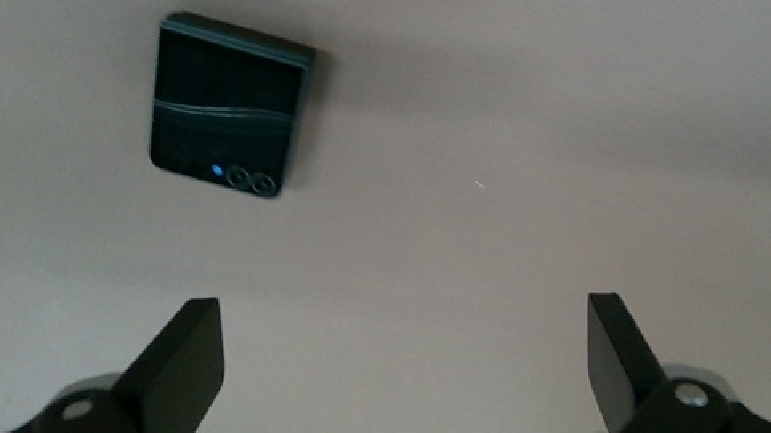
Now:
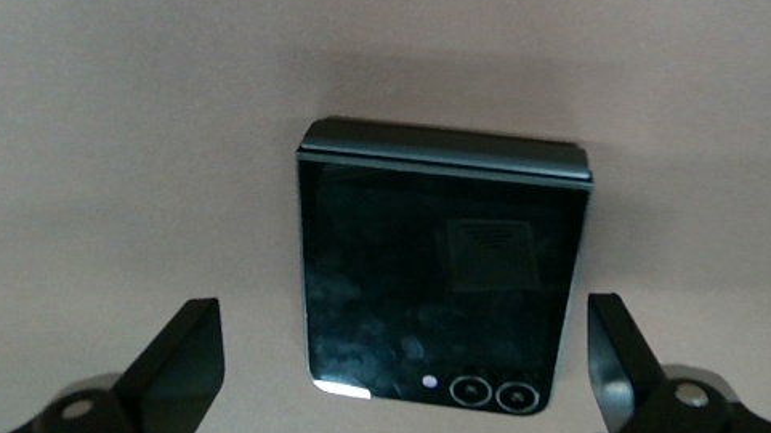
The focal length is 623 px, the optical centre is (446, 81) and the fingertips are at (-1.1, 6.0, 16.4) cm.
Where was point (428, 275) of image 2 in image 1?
[222, 103]
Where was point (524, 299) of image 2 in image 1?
[273, 125]
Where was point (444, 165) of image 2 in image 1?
[238, 45]
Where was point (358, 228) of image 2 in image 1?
[188, 71]
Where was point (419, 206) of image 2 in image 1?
[221, 64]
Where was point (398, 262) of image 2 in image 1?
[208, 95]
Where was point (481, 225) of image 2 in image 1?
[252, 79]
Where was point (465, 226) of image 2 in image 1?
[244, 78]
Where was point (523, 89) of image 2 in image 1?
[287, 13]
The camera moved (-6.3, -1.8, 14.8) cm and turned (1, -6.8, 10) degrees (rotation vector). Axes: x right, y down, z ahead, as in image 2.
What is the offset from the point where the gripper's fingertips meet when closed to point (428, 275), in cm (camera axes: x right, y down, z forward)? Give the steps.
Match in image 1: (222, 103)
Lens distortion: small
With the camera's turn undone = (222, 103) rotated by (-1, 6.8, -10) degrees = (310, 144)
Shift in y = 144 - 275 = -131 px
Pixels from centre = 144 - 81 = 63 px
Depth = (focal length * move down - pixels from centre * move ahead) / shift = (623 * (-1.8) - 63 * 14.8) / (-131) = (-1121.4 - 932.4) / (-131) = -2053.8 / (-131) = 15.7 cm
Right of the camera = (x - centre x) * depth / focal length = (428 - 446) * 15.7 / 623 = -0.5 cm
Down from the camera = (y - centre y) * depth / focal length = (275 - 81) * 15.7 / 623 = 4.9 cm
Offset = (right, down, depth) - fingertips = (-0.5, 4.9, 15.7) - (-1.1, 6.0, 16.4) = (0.6, -1.1, -0.7) cm
Would closing now pinch that exact spot? maybe
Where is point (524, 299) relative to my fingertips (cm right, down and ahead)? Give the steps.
Match in image 1: (273, 125)
Lens distortion: small
With the camera's turn undone = (273, 125) rotated by (-1, 6.8, -10) degrees = (361, 157)
Shift in x = 361 - 524 = -163 px
Pixels from centre = 361 - 446 = -85 px
Depth = (focal length * move right - pixels from centre * move ahead) / shift = (623 * (-6.3) - (-85) * 14.8) / (-163) = (-3924.9 - (-1258)) / (-163) = -2666.9 / (-163) = 16.4 cm
Right of the camera = (x - centre x) * depth / focal length = (524 - 446) * 16.4 / 623 = 2.1 cm
Down from the camera = (y - centre y) * depth / focal length = (299 - 81) * 16.4 / 623 = 5.7 cm
Offset = (right, down, depth) - fingertips = (2.1, 5.7, 16.4) - (-1.1, 6.0, 16.4) = (3.2, -0.3, 0.0) cm
Would closing now pinch that exact spot? maybe
